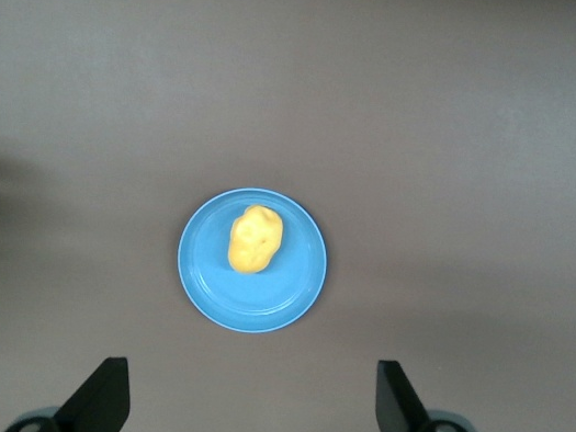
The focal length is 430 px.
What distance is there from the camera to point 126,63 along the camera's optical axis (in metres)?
0.558

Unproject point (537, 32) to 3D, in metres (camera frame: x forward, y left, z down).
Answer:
(0.543, -0.320, -0.236)

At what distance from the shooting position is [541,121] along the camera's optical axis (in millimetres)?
560

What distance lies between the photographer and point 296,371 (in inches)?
24.35

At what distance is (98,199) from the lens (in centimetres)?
58.6

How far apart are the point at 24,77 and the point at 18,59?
0.024 metres

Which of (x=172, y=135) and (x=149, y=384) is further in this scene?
(x=149, y=384)

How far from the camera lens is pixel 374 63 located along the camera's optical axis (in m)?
0.552

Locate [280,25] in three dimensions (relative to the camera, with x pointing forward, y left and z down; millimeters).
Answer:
(548, 10, -246)

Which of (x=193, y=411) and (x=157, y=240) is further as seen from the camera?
(x=193, y=411)

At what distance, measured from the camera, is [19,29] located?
554 millimetres

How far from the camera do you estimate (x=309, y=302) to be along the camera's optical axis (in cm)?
58.4

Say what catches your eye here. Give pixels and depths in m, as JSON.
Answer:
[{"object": "blue plate", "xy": [294, 290], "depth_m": 0.594}, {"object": "potato", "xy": [256, 240], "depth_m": 0.533}]

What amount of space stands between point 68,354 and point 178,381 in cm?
16.7

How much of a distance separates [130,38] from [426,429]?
583mm

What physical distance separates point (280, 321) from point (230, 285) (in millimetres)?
85

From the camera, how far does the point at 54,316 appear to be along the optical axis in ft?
2.011
